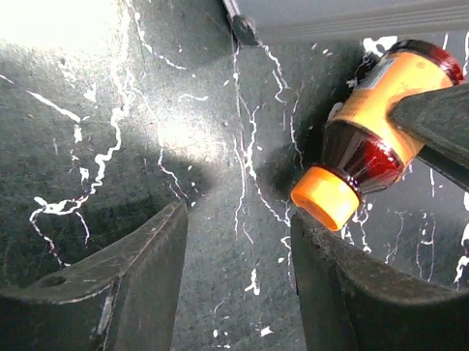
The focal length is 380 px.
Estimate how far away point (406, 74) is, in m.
0.174
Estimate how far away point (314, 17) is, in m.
0.119
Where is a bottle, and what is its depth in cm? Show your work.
Pixel: (367, 153)
Edges: (342, 106), (412, 159)
Apparent span = sqrt((412 - 342)^2 + (159 - 106)^2) = 88 px
True span ≈ 4.0 cm
Depth = focal length * true span / apparent span = 380 * 4.0 / 88 = 17.3 cm
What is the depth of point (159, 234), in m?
0.111
